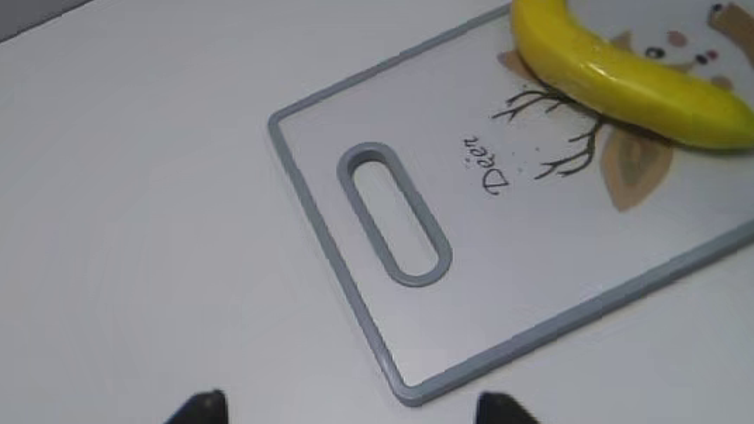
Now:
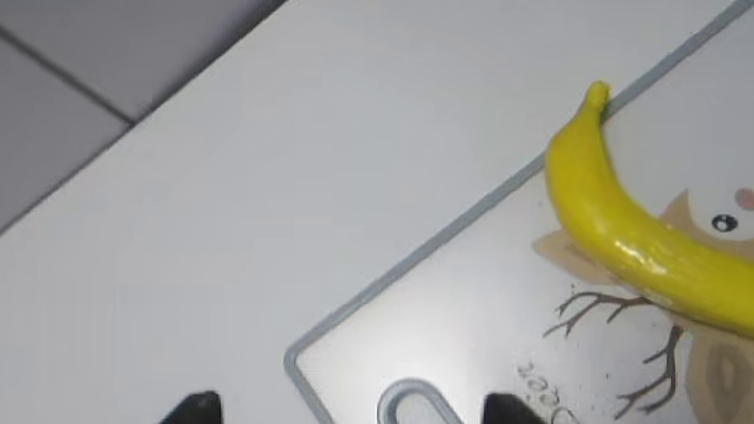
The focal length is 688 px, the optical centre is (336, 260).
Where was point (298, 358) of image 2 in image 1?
[280, 121]
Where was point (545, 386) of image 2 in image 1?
[483, 153]
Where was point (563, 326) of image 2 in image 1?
[509, 112]
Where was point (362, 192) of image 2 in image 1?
[363, 16]
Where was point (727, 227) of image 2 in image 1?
[657, 56]
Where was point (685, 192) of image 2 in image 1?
[629, 31]
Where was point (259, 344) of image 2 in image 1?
[248, 114]
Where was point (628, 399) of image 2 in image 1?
[550, 165]
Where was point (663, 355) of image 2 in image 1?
[586, 137]
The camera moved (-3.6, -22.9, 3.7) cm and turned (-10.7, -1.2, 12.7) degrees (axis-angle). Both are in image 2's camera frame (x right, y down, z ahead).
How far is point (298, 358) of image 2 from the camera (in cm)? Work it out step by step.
Same point in image 1: (280, 121)
Lens distortion: small
Without the rotation = (280, 121) rotated by (10.7, 1.2, -12.7) degrees = (246, -3)
Disparity in y = -3 − 358 = -361 px
Pixels from centre = -3 − 260 = -263 px
Depth = (focal length × move down − pixels from centre × move ahead) ÷ disparity = (688 × (-22.9) − (-263) × 3.7) ÷ (-361) = (-15755.2 − (-973.1)) ÷ (-361) = -14782.1 ÷ (-361) = 40.9 cm
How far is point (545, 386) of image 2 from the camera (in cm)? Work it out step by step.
Same point in image 1: (483, 153)
Lens distortion: small
Without the rotation = (483, 153) rotated by (10.7, 1.2, -12.7) degrees = (463, -18)
Disparity in y = -18 − 386 = -404 px
Pixels from centre = -18 − 260 = -278 px
Depth = (focal length × move down − pixels from centre × move ahead) ÷ disparity = (688 × (-22.9) − (-278) × 3.7) ÷ (-404) = (-15755.2 − (-1028.6)) ÷ (-404) = -14726.6 ÷ (-404) = 36.5 cm
